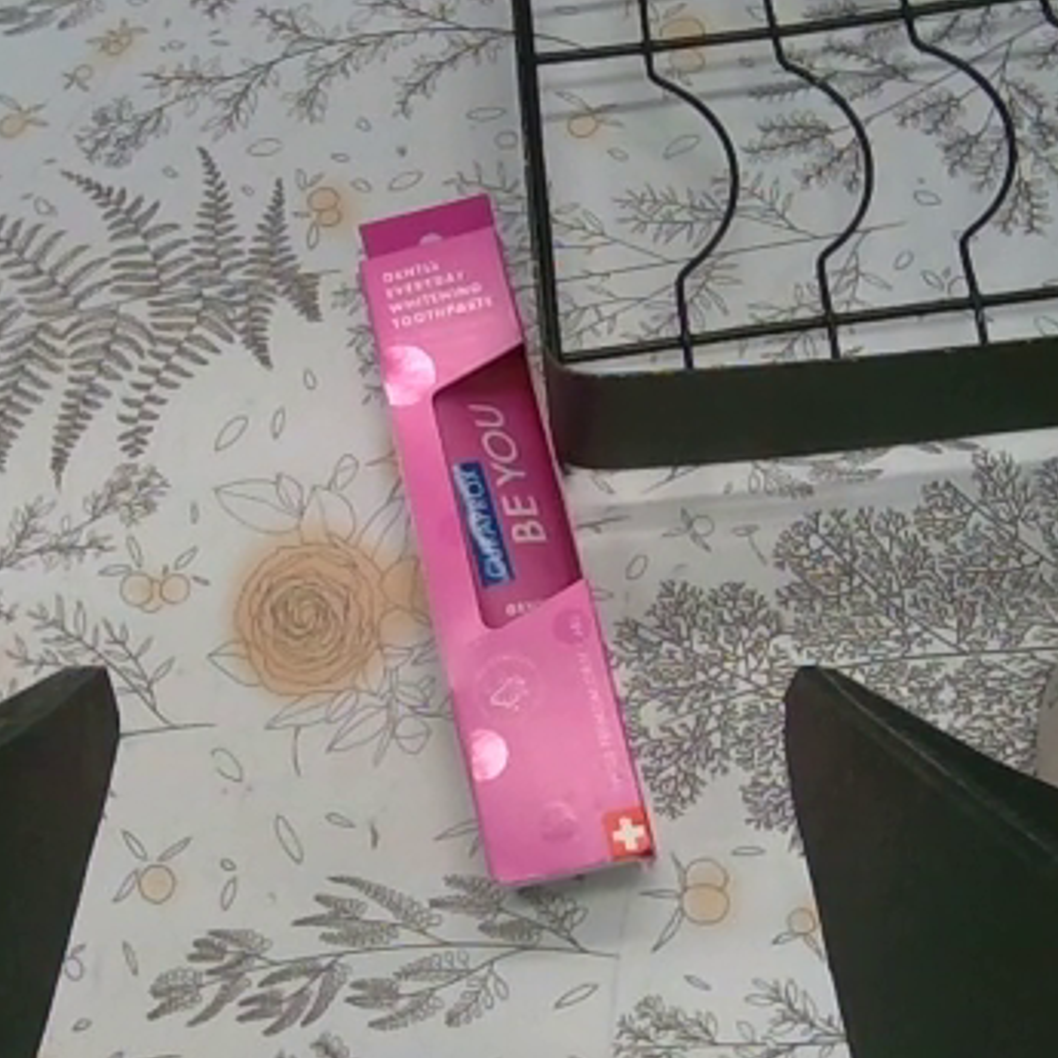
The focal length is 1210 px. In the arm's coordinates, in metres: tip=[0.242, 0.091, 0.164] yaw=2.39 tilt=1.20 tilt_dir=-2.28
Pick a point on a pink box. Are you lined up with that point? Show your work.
Pink box: at (525, 660)
Going straight down, the gripper lands at: (521, 806)
Offset right in the image ≈ 0.002 m
Offset up in the image ≈ 0.032 m
Image right, in the arm's axes = (cos(yaw), sin(yaw)) = (cos(2.39), sin(2.39)) = (-0.731, 0.683)
Image up, in the arm's axes = (-sin(yaw), cos(yaw)) = (-0.683, -0.731)
Move = offset right × image right + offset up × image up = 0.002 × (-0.731, 0.683) + 0.032 × (-0.683, -0.731) = (-0.023, -0.022) m
Target = tip + move = (0.242, 0.091) + (-0.023, -0.022) = (0.219, 0.069) m
Length of the move = √((-0.023)² + (-0.022)²) = 0.032 m
Lined up (within 0.02 m)? 0.032 ≥ 0.02, so no
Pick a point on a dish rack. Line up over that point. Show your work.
Dish rack: at (1044, 133)
Going straight down, the gripper lands at: (521, 806)
Offset right in the image ≈ 0.146 m
Offset up in the image ≈ 0.183 m
Image right, in the arm's axes = (cos(yaw), sin(yaw)) = (cos(2.39), sin(2.39)) = (-0.731, 0.683)
Image up, in the arm's axes = (-sin(yaw), cos(yaw)) = (-0.683, -0.731)
Move = offset right × image right + offset up × image up = 0.146 × (-0.731, 0.683) + 0.183 × (-0.683, -0.731) = (-0.232, -0.034) m
Target = tip + move = (0.242, 0.091) + (-0.232, -0.034) = (0.010, 0.057) m
Length of the move = √((-0.232)² + (-0.034)²) = 0.234 m
Already lined up (within 0.02 m)? 0.234 ≥ 0.02, so no
